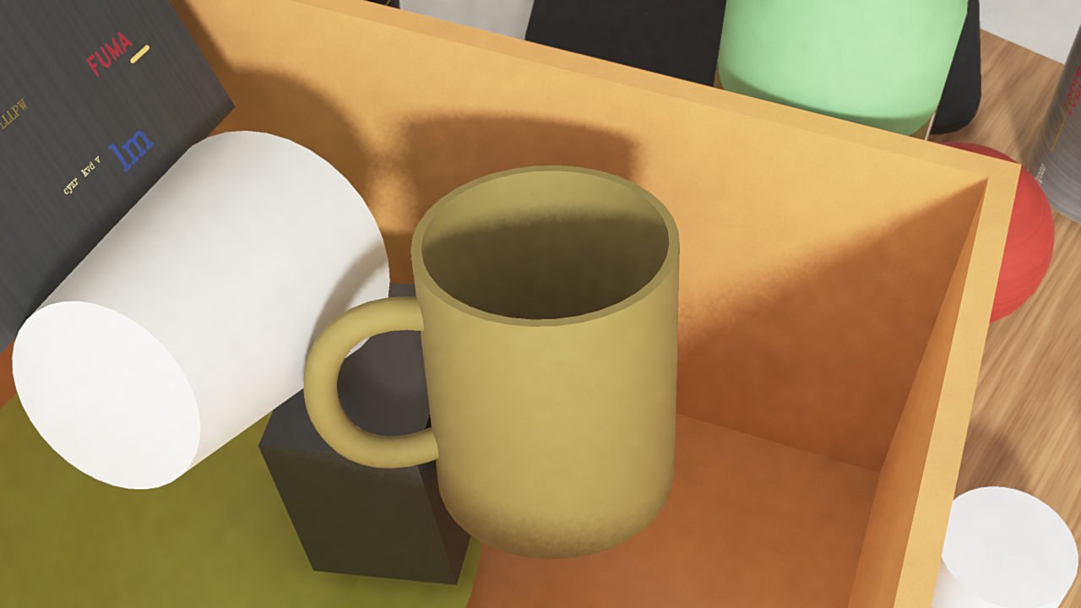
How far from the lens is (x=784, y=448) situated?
590mm

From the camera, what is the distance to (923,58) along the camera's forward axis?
0.463 metres

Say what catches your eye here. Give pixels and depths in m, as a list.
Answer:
- cup (198, 309): 0.407 m
- mug (529, 391): 0.416 m

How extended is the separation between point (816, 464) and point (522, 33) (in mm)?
280

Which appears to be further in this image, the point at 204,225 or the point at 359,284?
the point at 359,284

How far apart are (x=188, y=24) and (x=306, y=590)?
0.206 meters

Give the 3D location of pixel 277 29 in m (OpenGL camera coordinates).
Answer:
(-0.090, 0.093, -0.511)

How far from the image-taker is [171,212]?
1.418 feet

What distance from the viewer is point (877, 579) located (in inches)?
17.28

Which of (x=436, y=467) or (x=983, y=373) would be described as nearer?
(x=436, y=467)

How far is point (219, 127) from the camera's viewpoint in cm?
56.2

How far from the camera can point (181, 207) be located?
43.4 cm

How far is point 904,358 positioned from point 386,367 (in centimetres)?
18.2

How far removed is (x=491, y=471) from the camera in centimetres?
44.2

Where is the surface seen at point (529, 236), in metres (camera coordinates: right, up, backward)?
(-0.003, 0.021, -0.473)

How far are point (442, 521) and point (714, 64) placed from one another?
309mm

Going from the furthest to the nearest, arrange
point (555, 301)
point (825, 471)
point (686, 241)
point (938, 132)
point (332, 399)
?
point (938, 132) → point (825, 471) → point (686, 241) → point (555, 301) → point (332, 399)

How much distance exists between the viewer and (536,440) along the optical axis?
16.83 inches
